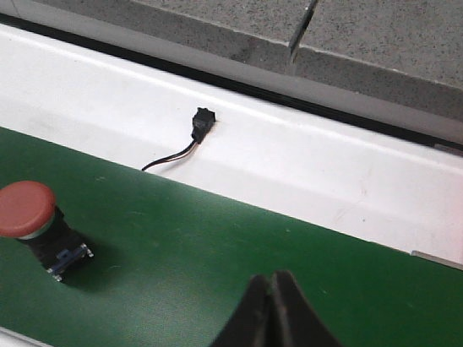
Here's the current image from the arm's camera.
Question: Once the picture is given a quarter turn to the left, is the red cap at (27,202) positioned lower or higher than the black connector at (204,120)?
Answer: lower

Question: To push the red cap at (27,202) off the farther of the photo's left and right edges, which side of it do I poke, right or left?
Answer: left

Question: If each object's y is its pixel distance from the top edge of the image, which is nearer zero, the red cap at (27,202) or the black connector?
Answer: the black connector

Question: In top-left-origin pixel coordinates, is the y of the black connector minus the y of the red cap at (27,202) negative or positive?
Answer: negative

